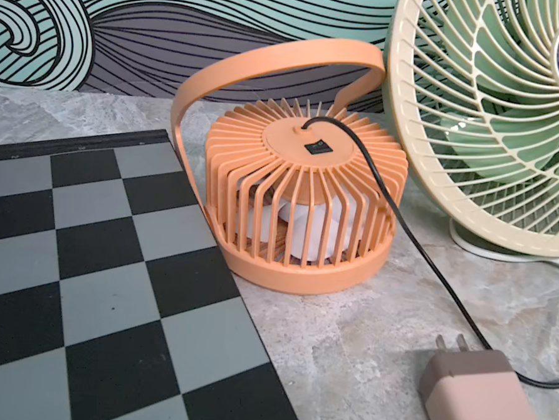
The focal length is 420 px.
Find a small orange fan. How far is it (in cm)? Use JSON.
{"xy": [303, 225], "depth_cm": 22.7}
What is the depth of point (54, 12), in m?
0.402
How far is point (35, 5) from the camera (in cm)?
39.7
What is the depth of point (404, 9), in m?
0.255
